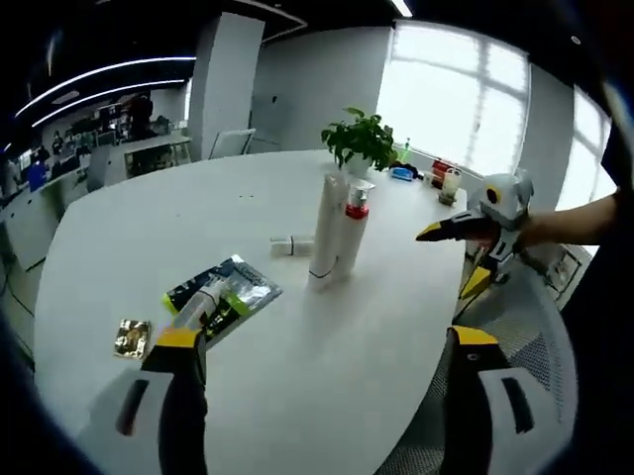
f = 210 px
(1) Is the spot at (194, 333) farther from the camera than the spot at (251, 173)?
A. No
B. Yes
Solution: A.
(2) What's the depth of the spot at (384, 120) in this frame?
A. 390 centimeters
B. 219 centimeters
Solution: B.
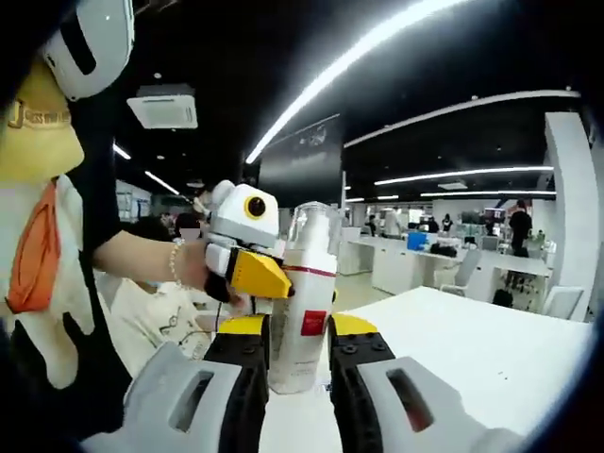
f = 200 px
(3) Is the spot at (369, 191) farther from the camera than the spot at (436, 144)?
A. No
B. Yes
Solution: B.
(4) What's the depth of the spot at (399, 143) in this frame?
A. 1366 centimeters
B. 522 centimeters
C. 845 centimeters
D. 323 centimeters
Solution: D.
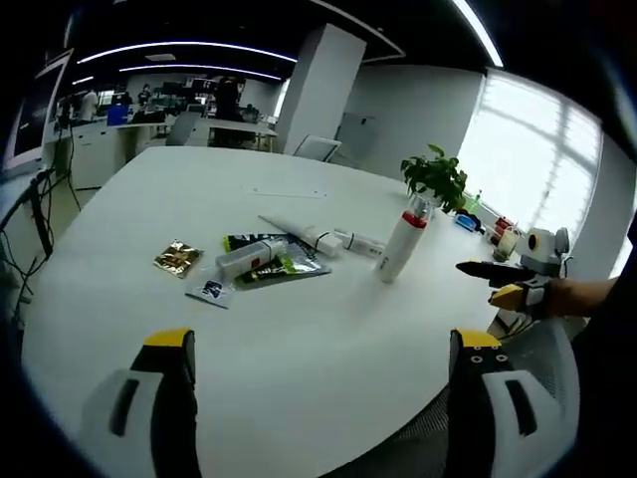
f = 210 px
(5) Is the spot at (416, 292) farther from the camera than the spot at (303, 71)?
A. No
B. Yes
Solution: A.
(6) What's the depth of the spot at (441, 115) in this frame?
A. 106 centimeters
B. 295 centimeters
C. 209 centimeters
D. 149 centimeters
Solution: C.
